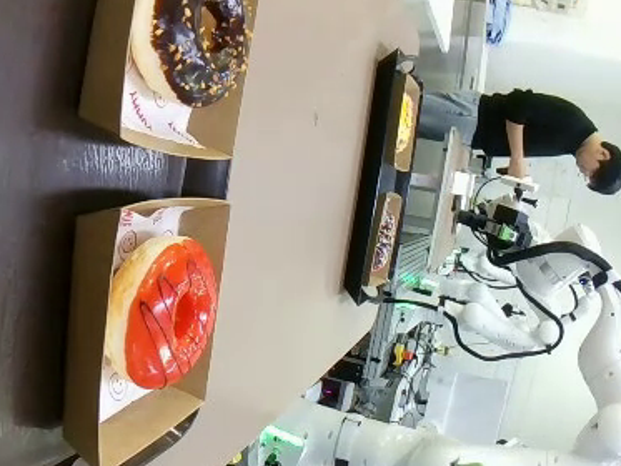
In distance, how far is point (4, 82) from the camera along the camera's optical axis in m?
0.232

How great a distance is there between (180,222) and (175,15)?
0.138 meters

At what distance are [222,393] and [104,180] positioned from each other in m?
0.275

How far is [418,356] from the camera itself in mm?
2912

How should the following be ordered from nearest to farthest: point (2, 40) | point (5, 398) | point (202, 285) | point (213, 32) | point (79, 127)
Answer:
point (2, 40) → point (5, 398) → point (79, 127) → point (213, 32) → point (202, 285)

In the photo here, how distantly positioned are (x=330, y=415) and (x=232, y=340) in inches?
24.75

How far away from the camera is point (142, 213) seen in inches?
12.39

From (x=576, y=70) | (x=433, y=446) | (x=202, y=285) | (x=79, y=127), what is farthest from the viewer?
(x=576, y=70)

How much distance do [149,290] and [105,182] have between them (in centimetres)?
6.3

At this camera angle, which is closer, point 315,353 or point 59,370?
point 59,370

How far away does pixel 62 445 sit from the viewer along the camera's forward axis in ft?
1.006

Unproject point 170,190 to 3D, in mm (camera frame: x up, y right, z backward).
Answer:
(28, -89, -376)

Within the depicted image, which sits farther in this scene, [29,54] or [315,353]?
[315,353]

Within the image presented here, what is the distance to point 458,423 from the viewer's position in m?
2.497

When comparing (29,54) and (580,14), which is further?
(580,14)

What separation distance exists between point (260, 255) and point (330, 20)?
271 mm

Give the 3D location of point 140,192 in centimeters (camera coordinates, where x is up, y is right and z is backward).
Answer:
(2.5, -10.0, -34.6)

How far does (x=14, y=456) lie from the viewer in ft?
0.876

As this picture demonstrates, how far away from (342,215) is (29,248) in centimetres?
56.2

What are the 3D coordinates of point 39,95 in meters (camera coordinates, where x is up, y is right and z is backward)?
(0.065, -0.124, -0.254)

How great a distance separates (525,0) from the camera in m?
4.433

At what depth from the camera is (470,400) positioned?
8.225 feet

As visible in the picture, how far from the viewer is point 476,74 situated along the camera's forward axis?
346.5cm
